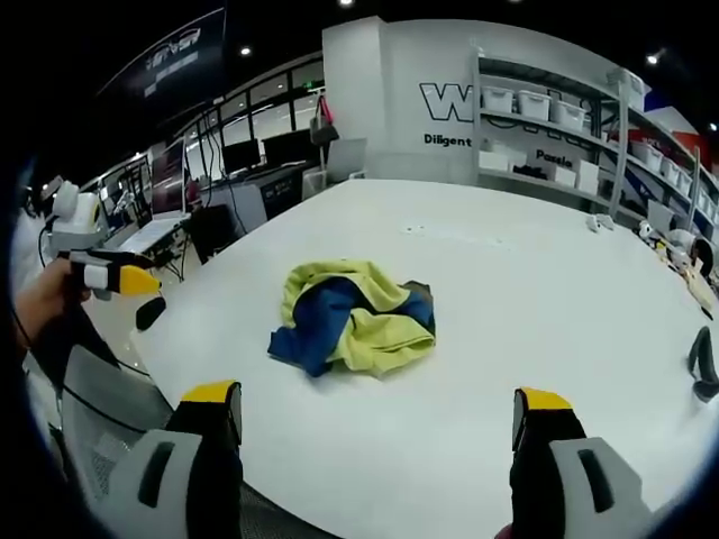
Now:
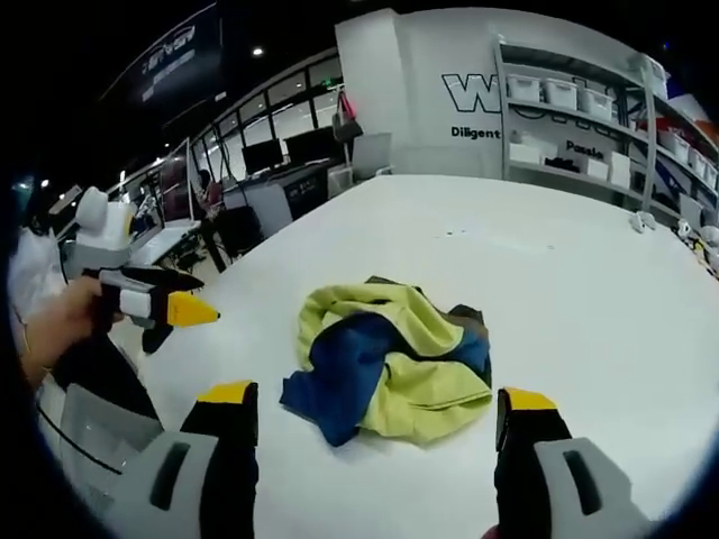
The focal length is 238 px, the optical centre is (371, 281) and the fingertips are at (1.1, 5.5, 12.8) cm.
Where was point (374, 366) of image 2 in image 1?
[341, 312]
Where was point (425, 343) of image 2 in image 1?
[381, 301]
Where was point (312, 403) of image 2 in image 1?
[294, 349]
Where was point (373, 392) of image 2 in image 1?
[341, 333]
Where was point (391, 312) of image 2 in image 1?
[356, 278]
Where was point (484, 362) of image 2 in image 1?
[429, 318]
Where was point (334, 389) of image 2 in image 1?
[311, 335]
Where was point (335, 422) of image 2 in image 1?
[312, 360]
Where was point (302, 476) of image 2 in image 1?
[286, 406]
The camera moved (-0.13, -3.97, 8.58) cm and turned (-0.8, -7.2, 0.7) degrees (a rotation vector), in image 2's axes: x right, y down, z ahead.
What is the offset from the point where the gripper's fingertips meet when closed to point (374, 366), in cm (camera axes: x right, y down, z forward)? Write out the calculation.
Match in image 1: (341, 312)
Lens distortion: too large to triangulate
Depth: about 19.6 cm
Right of the camera: about 0.2 cm
Down from the camera: about 7.4 cm
From the fingertips = (right, down, depth) - fingertips = (0.2, 7.4, 19.6) - (1.1, 5.5, 12.8) = (-0.9, 1.9, 6.8) cm
Would closing now pinch that exact spot? no
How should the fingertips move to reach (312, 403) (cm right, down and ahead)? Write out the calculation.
Match in image 1: (294, 349)
Lens distortion: too large to triangulate
Depth: about 20.4 cm
Right of the camera: about -5.7 cm
Down from the camera: about 11.9 cm
From the fingertips = (right, down, depth) - fingertips = (-5.7, 11.9, 20.4) - (1.1, 5.5, 12.8) = (-6.8, 6.4, 7.6) cm
Would closing now pinch that exact spot? no
